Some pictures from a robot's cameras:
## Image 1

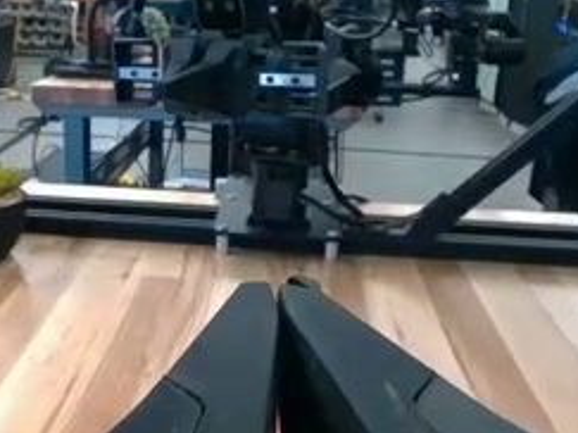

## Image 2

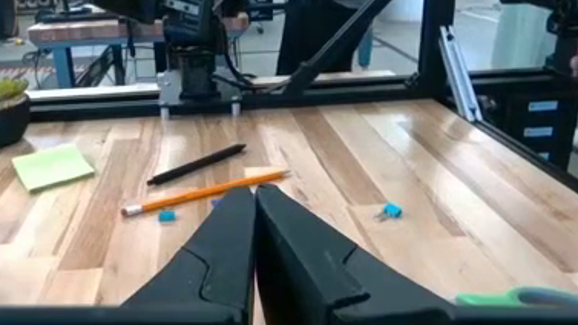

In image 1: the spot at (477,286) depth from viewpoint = 71.7 cm
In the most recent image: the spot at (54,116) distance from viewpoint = 70.5 cm
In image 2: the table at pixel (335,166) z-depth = 56.9 cm
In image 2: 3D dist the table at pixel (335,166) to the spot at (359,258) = 49.6 cm
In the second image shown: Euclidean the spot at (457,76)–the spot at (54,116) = 58.8 cm
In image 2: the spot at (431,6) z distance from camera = 73.2 cm
